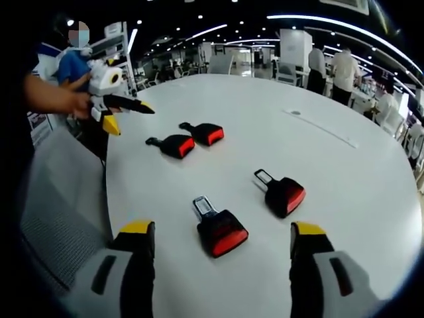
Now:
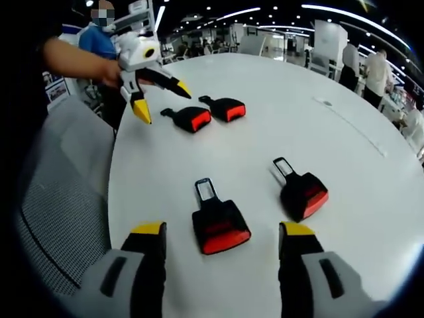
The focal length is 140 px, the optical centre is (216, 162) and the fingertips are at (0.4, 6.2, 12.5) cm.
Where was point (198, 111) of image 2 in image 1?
[182, 139]
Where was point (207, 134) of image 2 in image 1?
[193, 158]
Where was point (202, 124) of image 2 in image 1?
[188, 150]
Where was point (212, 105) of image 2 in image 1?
[193, 131]
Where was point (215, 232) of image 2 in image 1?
[218, 237]
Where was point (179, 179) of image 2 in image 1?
[177, 200]
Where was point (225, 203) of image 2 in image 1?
[221, 212]
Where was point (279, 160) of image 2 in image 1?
[259, 172]
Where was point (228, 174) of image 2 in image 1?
[219, 190]
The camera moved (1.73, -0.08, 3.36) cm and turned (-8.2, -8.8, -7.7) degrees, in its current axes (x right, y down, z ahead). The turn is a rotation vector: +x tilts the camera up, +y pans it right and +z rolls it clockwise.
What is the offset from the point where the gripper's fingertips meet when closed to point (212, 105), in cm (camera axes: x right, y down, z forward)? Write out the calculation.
In image 1: (193, 131)
Lens distortion: small
Without the rotation = (193, 131) rotated by (8.2, 8.8, 7.7) degrees = (220, 108)
Parallax in x = 220 − 212 = 8 px, too small to triangulate
Estimated depth ≈ 28.5 cm
Right of the camera ≈ -0.9 cm
Down from the camera ≈ -12.2 cm
From the fingertips = (right, down, depth) − fingertips = (-0.9, -12.2, 28.5) − (0.4, 6.2, 12.5) = (-1.3, -18.4, 16.0) cm
Would the fingertips close on that exact spot? no
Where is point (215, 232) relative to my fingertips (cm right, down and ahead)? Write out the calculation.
In image 1: (218, 237)
Lens distortion: too large to triangulate
Estimated depth ≈ 11.6 cm
Right of the camera ≈ -0.2 cm
Down from the camera ≈ 6.4 cm
From the fingertips = (right, down, depth) − fingertips = (-0.2, 6.4, 11.6) − (0.4, 6.2, 12.5) = (-0.6, 0.2, -0.9) cm
Would the fingertips close on that exact spot? yes
